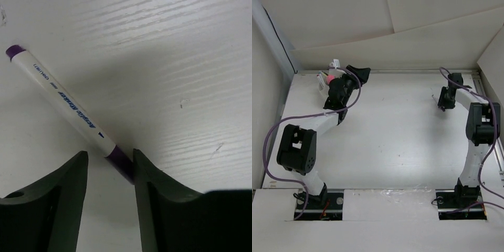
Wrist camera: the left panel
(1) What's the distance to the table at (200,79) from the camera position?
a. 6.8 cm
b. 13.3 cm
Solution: b
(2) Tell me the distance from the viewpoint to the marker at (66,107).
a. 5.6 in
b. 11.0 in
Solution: a
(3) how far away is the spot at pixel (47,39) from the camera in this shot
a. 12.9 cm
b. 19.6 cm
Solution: a
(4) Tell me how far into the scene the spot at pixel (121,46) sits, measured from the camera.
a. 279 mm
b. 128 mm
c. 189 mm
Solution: b
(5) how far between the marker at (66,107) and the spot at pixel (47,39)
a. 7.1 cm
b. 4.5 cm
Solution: b
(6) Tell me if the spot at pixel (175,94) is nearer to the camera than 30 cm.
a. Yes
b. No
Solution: a
